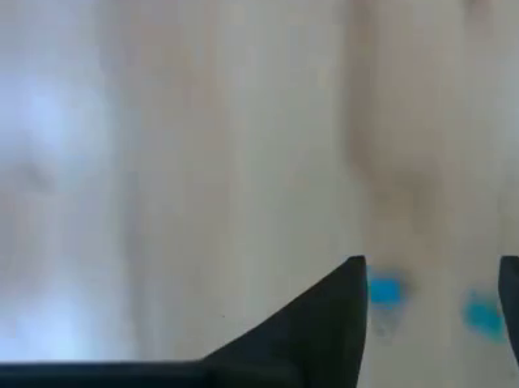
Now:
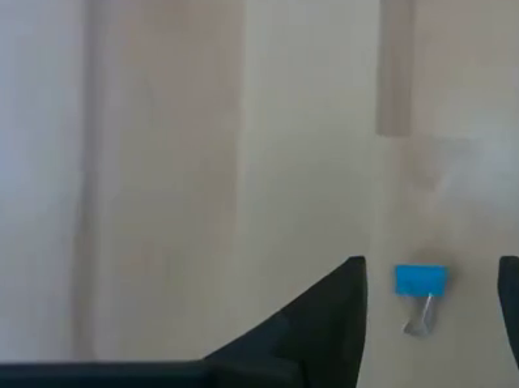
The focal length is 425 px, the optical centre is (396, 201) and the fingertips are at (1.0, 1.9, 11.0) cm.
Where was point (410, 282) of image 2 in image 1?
[375, 292]
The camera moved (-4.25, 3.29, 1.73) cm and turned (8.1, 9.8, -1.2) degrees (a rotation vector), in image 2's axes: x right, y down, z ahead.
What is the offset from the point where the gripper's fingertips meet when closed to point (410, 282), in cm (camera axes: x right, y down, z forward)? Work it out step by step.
Match in image 1: (375, 292)
Lens distortion: small
Without the rotation = (375, 292) rotated by (-8.1, -9.8, 1.2) degrees = (295, 359)
Parallax in x = 295 − 410 = -115 px
Pixels from centre = 295 − 396 = -101 px
Depth = (focal length × move right − pixels from centre × move ahead) / parallax = (425 × (-4.25) − (-101) × 1.73) / (-115) = (-1806.25 − (-174.73)) / (-115) = -1631.52 / (-115) = 14.2 cm
Right of the camera = (x − centre x) × depth / focal length = (410 − 396) × 14.2 / 425 = 0.5 cm
Down from the camera = (y − centre y) × depth / focal length = (282 − 201) × 14.2 / 425 = 2.7 cm
Offset = (right, down, depth) − fingertips = (0.5, 2.7, 14.2) − (1.0, 1.9, 11.0) = (-0.5, 0.8, 3.2) cm
Between the fingers? no
